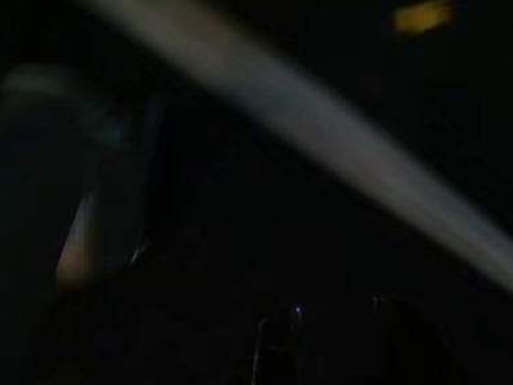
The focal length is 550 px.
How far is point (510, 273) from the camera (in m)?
0.595
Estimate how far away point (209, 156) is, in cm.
56.0
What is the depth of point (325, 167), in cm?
57.1
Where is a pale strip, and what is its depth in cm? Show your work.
Location: (309, 127)
Endpoints: (333, 173), (368, 120)
Size in pixels = sqrt((368 - 333)**2 + (173 - 120)**2) = 64 px
Real size ~ 6.5 cm
Depth = focal length * real size / size in pixels = 550 * 6.5 / 64 = 55.9 cm
